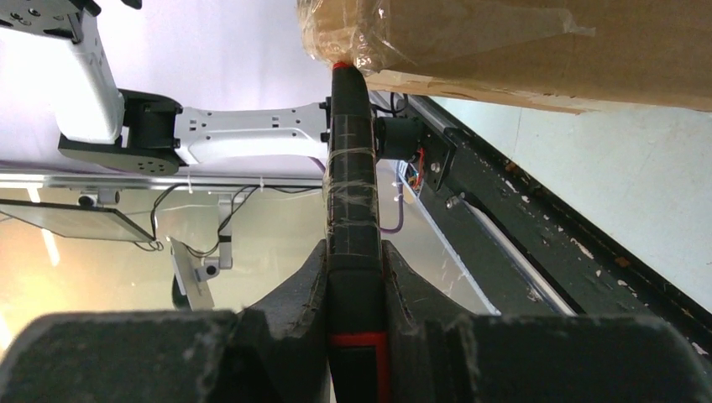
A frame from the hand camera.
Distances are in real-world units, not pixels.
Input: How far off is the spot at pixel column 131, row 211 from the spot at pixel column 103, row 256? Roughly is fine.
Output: 470 millimetres.
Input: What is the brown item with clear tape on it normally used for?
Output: Packing, storing or shipping things
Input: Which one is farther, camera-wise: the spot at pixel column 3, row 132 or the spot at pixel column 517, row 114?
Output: The spot at pixel column 3, row 132.
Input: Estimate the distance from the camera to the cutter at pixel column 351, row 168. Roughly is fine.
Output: 124 millimetres.
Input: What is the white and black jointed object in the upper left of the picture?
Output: A robot arm
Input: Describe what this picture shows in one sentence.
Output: A dark gripper holds a long black tool with red parts against a taped cardboard box, with a white robot arm and mounted screens in the background.
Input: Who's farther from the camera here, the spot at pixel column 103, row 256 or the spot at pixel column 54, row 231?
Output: The spot at pixel column 103, row 256.
